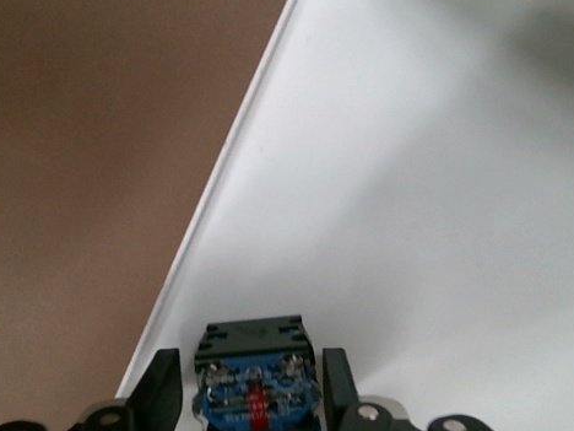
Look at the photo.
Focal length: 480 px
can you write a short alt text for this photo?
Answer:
a robot gripper with a blue circuit board showing, over a white surface next to a brown area.
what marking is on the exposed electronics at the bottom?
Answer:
a red vertical stripe
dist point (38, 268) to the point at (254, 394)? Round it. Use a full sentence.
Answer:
The distance separating point (38, 268) and the point at (254, 394) is roughly 0.23 m.
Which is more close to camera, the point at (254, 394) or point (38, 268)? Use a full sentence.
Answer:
Between point (38, 268) and the point at (254, 394), the nearer to the camera turns out to be the point at (254, 394).
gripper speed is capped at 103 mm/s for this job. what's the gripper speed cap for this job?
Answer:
103 mm/s
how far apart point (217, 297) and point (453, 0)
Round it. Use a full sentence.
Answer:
The straight-line distance between point (217, 297) and point (453, 0) is 0.12 m.
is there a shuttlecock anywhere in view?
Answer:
no, there's no shuttlecock in view.
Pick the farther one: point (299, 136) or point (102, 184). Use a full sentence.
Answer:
Of point (299, 136) and point (102, 184), the one farther from the camera is point (102, 184).
